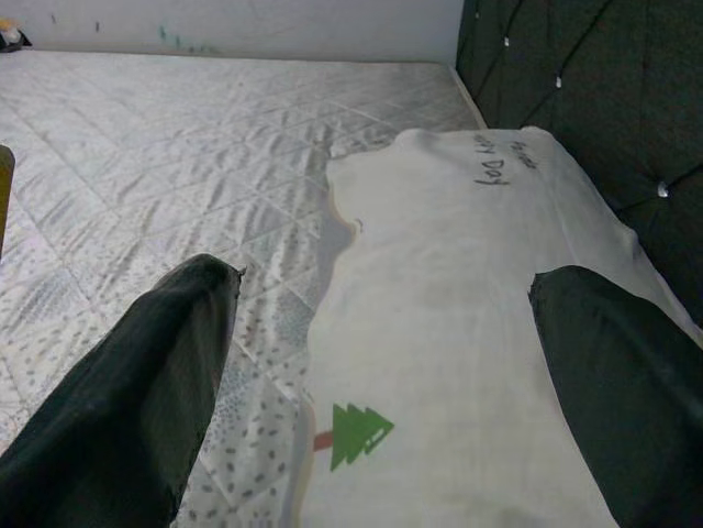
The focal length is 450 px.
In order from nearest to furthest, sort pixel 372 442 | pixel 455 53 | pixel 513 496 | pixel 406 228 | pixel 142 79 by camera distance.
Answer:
1. pixel 513 496
2. pixel 372 442
3. pixel 406 228
4. pixel 142 79
5. pixel 455 53

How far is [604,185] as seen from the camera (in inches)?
19.90

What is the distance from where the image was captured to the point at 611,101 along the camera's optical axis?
49.4 cm

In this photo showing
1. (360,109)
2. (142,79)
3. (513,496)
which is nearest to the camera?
(513,496)

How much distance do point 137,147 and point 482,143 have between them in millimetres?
652

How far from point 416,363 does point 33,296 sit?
0.49m

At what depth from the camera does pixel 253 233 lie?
0.65m

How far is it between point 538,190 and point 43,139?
90.9 centimetres

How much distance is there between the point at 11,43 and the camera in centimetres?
125.4

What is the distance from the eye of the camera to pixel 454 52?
1.25 m

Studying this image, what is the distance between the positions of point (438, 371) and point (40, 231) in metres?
0.62

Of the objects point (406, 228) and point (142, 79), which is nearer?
point (406, 228)

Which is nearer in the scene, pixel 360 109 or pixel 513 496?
pixel 513 496

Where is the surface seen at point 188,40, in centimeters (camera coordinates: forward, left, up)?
(127.7, 48.3, 63.5)

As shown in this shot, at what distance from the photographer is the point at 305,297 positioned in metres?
0.56

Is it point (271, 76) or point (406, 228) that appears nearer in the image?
point (406, 228)

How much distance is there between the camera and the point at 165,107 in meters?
0.99

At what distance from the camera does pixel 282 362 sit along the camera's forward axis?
483 millimetres

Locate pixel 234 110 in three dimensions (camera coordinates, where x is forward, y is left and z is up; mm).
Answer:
(986, 268, 332)

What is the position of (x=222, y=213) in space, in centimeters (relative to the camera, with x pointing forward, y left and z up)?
(68.1, 20.3, 7.1)

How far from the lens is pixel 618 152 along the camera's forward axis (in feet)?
1.57

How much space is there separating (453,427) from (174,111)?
3.090 feet

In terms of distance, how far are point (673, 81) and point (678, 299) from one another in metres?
0.20
